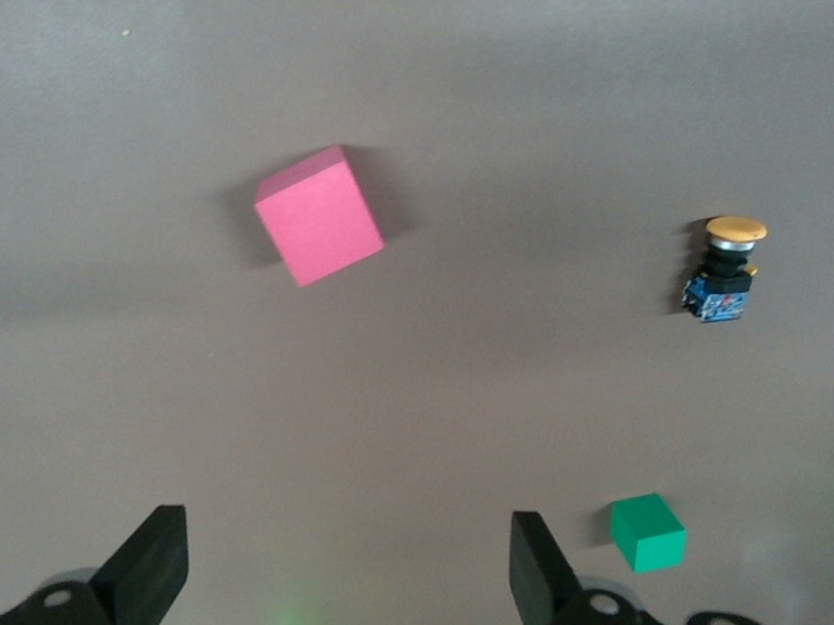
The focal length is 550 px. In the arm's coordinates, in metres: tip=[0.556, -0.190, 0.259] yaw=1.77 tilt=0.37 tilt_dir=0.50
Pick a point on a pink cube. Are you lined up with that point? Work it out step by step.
Pink cube: at (311, 206)
Spot straight below the gripper: (326, 262)
Gap right in the picture ≈ -0.007 m
Gap up in the picture ≈ 0.056 m
Picture right, in the arm's axes = (cos(yaw), sin(yaw)) = (cos(1.77), sin(1.77)) = (-0.198, 0.980)
Picture up, in the arm's axes = (-sin(yaw), cos(yaw)) = (-0.980, -0.198)
Move = gap right × picture right + gap up × picture up = -0.007 × (-0.198, 0.980) + 0.056 × (-0.980, -0.198) = (-0.053, -0.018) m
Target = tip + move = (0.556, -0.190) + (-0.053, -0.018) = (0.503, -0.208) m
Length of the move = √((-0.053)² + (-0.018)²) = 0.056 m
Lined up (within 0.02 m)? 0.056 ≥ 0.02, so no
